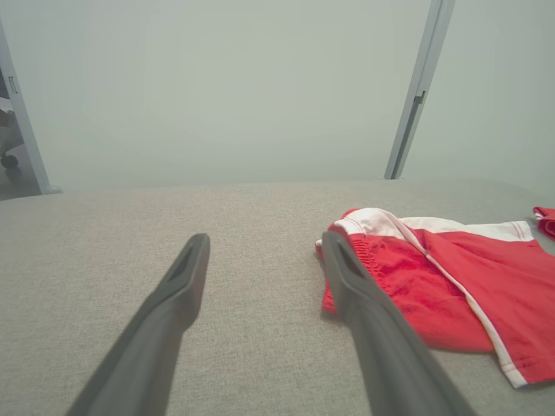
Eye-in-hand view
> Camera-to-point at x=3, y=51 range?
Roughly 56.3 cm
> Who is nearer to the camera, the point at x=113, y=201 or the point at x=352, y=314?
The point at x=352, y=314
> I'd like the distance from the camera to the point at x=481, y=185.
Roughly 57.5 cm
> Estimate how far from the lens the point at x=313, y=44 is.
Roughly 69.2 cm
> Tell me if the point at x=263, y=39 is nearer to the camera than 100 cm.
Yes
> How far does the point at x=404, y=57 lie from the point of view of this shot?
Roughly 75.4 cm
